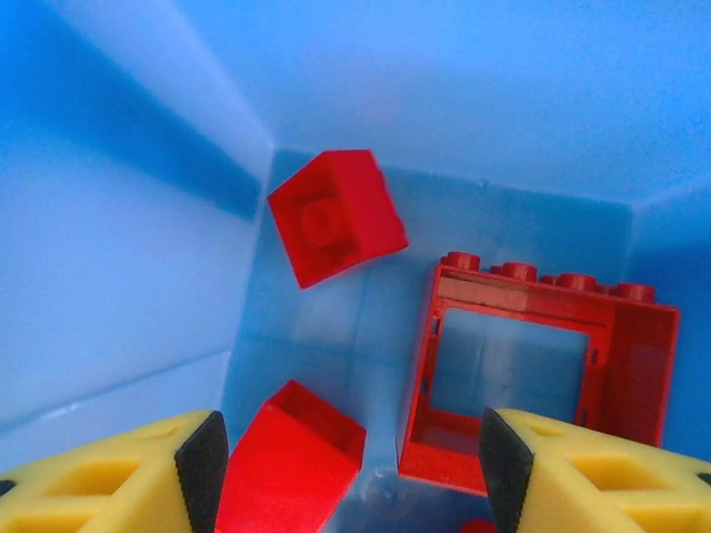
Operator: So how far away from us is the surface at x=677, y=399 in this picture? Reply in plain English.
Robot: In camera coordinates, the surface at x=677, y=399 has a depth of 11.4 cm.
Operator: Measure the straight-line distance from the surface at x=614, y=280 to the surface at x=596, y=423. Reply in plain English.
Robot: The Euclidean distance from the surface at x=614, y=280 to the surface at x=596, y=423 measures 4.6 cm.
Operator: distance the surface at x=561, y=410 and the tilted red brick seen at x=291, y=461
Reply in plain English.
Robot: The segment joining the surface at x=561, y=410 and the tilted red brick seen at x=291, y=461 has a length of 8.8 cm.
